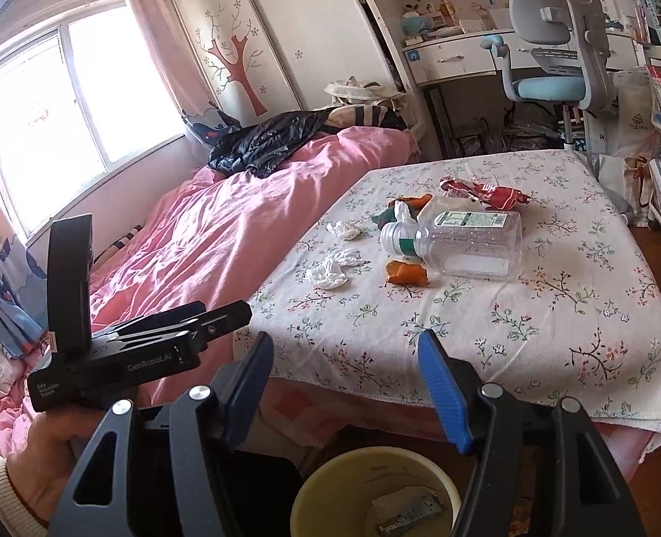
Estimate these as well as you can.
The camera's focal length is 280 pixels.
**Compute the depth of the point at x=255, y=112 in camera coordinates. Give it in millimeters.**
1584 millimeters.

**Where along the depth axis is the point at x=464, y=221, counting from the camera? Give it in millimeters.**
254 millimeters.

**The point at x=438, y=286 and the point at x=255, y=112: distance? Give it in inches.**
69.4 inches.

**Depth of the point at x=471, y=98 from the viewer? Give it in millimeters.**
1386 millimeters.

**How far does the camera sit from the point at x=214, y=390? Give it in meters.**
0.075 meters.

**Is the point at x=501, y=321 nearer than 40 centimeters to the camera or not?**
Yes.

